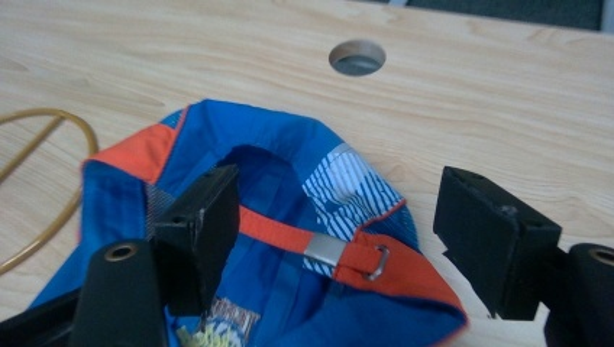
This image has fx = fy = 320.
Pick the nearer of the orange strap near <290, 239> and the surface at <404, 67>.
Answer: The orange strap near <290, 239>
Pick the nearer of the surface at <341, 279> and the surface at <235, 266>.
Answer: The surface at <341, 279>
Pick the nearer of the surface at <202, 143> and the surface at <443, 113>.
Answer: The surface at <202, 143>
